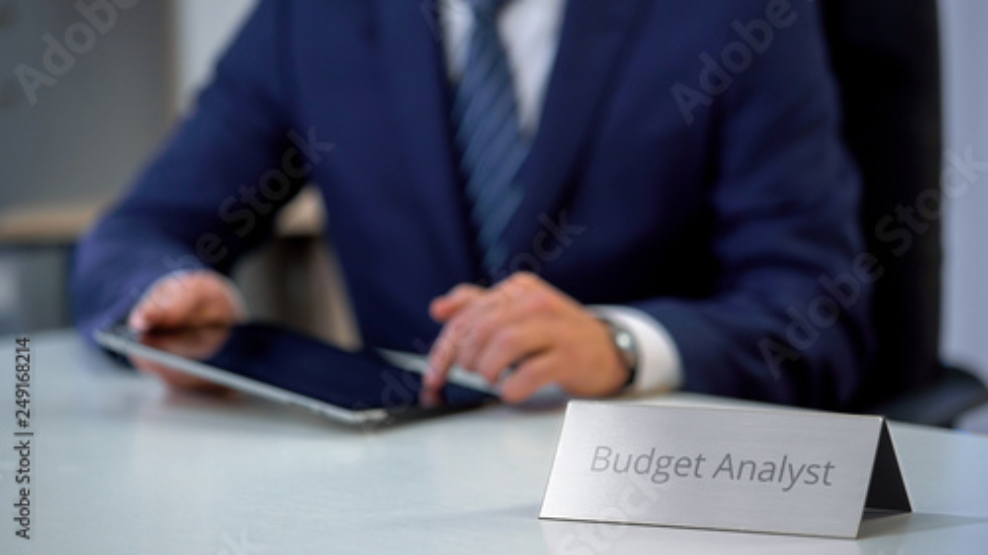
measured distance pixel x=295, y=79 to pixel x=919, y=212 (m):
0.52
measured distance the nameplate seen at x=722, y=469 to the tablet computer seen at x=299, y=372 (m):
0.36
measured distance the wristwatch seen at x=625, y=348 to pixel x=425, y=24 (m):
0.41
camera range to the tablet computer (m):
1.18
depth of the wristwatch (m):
1.22
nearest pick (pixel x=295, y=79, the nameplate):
nameplate
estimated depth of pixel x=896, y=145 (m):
1.48
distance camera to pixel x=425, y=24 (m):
1.53
